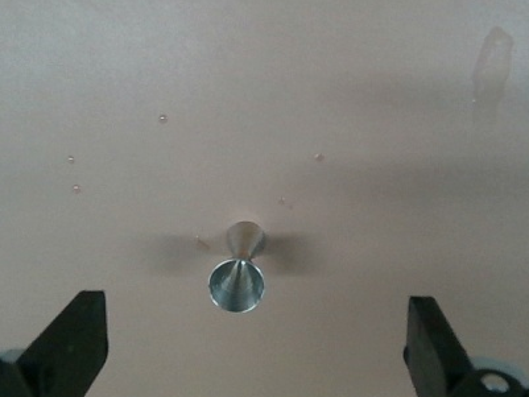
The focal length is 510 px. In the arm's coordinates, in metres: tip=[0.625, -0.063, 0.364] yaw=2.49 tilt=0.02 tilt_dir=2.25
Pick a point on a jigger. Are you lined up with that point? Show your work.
Jigger: pixel (238, 274)
Where the gripper would land: (271, 153)
Offset right in the picture ≈ -0.028 m
Offset up in the picture ≈ -0.090 m
Picture right, in the arm's axes = (cos(yaw), sin(yaw)) = (cos(2.49), sin(2.49)) = (-0.795, 0.606)
Picture up, in the arm's axes = (-sin(yaw), cos(yaw)) = (-0.606, -0.795)
Move = offset right × picture right + offset up × picture up = -0.028 × (-0.795, 0.606) + (-0.090) × (-0.606, -0.795) = (0.077, 0.055) m
Target = tip + move = (0.625, -0.063) + (0.077, 0.055) = (0.702, -0.008) m
Length of the move = √(0.077² + 0.055²) = 0.095 m
Lined up (within 0.02 m)? 0.095 ≥ 0.02, so no
